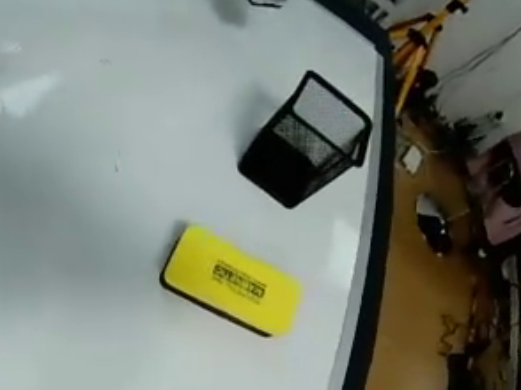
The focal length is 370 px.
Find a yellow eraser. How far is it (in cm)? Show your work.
Pixel: (229, 282)
Edge pixels: (172, 251), (295, 313)
Span in pixels = √((295 − 172)² + (313 − 251)²) = 138 px
True span ≈ 11.2 cm
Depth = focal length × true span / span in pixels = 370 × 11.2 / 138 = 30.0 cm
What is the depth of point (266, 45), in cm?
45.0
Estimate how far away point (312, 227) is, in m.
0.369
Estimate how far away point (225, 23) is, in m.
0.434
